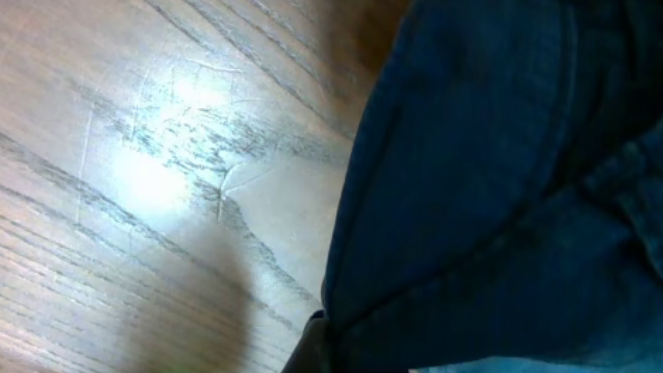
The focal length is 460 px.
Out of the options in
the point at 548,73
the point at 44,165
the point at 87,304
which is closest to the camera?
the point at 548,73

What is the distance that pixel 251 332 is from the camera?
0.206m

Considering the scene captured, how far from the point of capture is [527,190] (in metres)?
0.152

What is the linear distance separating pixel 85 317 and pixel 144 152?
3.24 inches

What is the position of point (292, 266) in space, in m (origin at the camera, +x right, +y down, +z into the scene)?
(-0.017, 0.034, 0.194)

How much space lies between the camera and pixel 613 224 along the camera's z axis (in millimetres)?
156

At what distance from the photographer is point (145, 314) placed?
19.9 cm

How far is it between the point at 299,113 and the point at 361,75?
0.026 meters

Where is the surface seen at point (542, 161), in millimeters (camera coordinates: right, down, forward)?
(71, -9, 152)

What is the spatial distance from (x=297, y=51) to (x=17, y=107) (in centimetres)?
10.1

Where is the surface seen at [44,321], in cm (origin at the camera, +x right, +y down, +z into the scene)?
(-12.3, 5.8, 19.8)

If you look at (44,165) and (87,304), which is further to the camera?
(87,304)

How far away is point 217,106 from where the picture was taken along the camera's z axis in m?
0.166

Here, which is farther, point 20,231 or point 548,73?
point 20,231

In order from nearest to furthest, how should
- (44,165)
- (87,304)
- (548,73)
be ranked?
(548,73), (44,165), (87,304)

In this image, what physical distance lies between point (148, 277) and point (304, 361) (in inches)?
5.45

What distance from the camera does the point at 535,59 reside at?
148mm

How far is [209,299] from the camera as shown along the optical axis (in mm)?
198

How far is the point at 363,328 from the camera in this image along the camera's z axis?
87 mm

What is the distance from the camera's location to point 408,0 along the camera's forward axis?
154 mm

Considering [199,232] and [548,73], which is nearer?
[548,73]

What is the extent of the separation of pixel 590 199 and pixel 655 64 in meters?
0.052

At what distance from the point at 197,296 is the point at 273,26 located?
116mm
